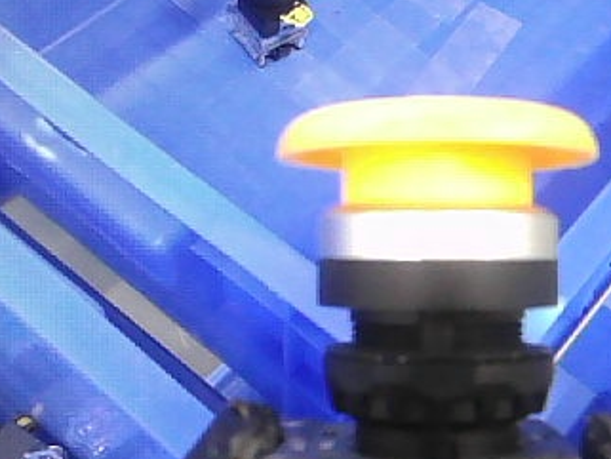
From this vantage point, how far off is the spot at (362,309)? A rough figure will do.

Estimated at 9 cm.

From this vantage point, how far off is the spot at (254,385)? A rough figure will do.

Estimated at 40 cm.

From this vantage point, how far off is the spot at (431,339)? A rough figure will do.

Estimated at 9 cm.

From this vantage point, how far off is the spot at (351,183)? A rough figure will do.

Estimated at 9 cm.

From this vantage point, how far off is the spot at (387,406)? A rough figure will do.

Estimated at 9 cm.

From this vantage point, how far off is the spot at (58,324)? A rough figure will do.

Estimated at 27 cm.

